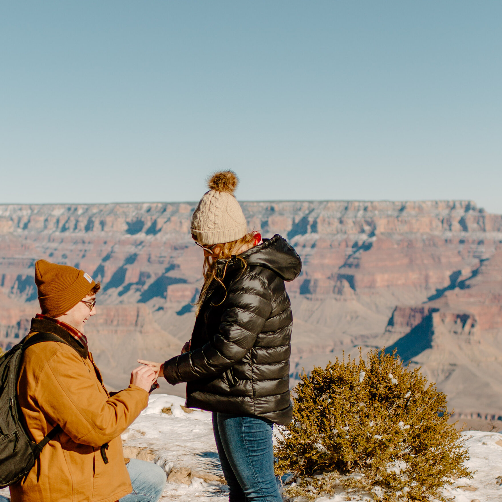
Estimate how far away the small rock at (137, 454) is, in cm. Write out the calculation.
Opposite edges: (123, 453), (154, 453)
Physical span ~ 33.1 cm
Apparent span = 154 - 123 = 31 px
Focal length ~ 750 px
Distance = focal length * physical span / apparent span = 750 * 33.1 / 31 = 800.8 cm
